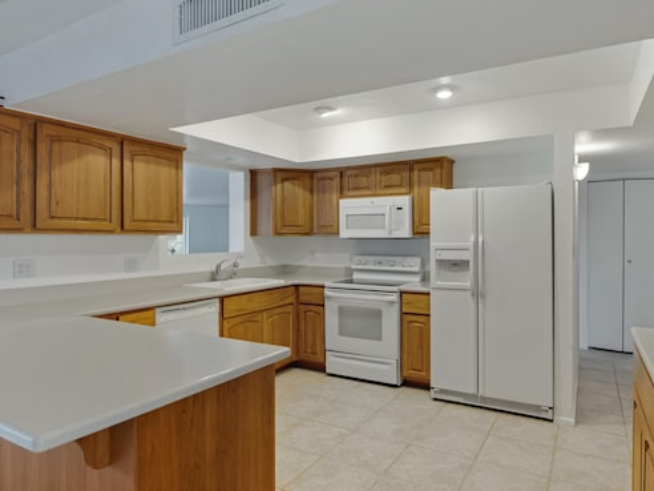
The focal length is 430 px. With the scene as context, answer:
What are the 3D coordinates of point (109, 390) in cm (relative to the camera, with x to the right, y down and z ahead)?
(-53, 36, 108)

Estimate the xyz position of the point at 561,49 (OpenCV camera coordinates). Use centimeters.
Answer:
(94, -78, 171)

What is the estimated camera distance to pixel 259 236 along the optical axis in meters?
4.75

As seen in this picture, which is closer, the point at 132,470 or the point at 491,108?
the point at 132,470

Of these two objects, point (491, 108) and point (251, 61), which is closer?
point (251, 61)

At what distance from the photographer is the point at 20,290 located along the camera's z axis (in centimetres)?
268

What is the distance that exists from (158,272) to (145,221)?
0.55 m

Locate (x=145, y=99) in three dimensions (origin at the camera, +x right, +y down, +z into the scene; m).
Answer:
(-0.98, -0.79, 2.37)

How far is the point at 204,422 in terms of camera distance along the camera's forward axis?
1233mm

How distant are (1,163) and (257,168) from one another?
235 centimetres

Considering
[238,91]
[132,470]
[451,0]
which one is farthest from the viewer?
[238,91]

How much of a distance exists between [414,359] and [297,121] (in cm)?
234

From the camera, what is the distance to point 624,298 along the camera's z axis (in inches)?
181

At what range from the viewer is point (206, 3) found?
1.69 metres

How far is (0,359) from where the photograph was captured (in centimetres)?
137

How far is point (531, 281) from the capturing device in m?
3.09

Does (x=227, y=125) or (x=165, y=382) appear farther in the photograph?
(x=227, y=125)

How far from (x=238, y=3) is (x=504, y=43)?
3.35ft

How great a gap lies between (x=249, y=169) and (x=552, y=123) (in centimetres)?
290

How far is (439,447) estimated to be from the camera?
2681mm

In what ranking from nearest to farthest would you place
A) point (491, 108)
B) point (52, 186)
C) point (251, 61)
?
point (251, 61)
point (52, 186)
point (491, 108)

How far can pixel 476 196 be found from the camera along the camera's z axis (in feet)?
10.7

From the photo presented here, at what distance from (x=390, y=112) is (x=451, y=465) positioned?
2654 mm
